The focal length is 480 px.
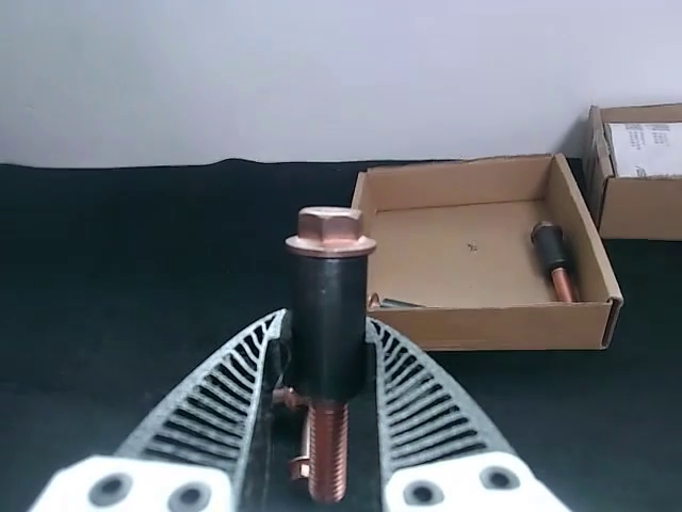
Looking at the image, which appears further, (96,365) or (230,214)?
(230,214)

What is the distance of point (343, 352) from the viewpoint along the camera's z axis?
12.4 centimetres

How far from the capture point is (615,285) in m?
0.254

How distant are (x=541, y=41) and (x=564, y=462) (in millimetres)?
304

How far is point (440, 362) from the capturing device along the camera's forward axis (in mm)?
295

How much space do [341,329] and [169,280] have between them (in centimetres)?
31.0

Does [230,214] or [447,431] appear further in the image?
[230,214]

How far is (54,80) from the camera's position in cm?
53.8

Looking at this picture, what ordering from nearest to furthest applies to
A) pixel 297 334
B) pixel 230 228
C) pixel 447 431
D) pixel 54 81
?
pixel 447 431, pixel 297 334, pixel 230 228, pixel 54 81

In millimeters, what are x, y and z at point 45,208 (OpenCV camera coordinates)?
(-328, -46, 546)

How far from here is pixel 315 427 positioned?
130 mm

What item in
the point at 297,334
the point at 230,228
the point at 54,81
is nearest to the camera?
the point at 297,334

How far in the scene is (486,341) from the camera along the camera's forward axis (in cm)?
28.0

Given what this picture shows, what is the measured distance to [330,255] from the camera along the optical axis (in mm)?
117

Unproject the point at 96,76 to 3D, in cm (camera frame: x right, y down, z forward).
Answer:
(-25.7, -18.4, 51.8)

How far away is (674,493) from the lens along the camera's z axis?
212 millimetres

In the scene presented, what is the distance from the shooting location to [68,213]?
1.725ft

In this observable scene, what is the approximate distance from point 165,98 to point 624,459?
49.6 centimetres

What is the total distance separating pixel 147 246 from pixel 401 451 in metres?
0.403

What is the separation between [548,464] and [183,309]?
0.861ft

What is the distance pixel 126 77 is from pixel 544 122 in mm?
414

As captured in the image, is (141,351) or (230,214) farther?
(230,214)

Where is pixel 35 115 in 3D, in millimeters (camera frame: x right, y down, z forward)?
(-360, -159, 579)
